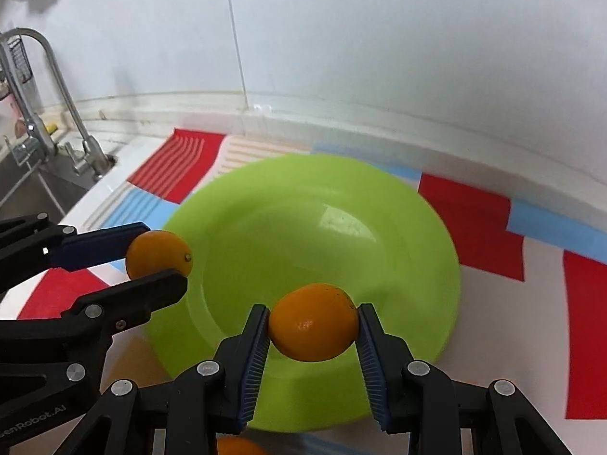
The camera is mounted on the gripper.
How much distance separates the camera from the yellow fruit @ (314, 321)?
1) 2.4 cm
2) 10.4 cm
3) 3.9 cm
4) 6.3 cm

2

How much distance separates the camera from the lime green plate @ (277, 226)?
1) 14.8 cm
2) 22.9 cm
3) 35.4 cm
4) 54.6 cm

2

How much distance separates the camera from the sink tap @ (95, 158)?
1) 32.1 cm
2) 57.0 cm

1

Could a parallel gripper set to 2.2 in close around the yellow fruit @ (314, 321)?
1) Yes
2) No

1

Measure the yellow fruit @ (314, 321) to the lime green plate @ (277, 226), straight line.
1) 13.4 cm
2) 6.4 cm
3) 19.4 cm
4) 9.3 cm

1

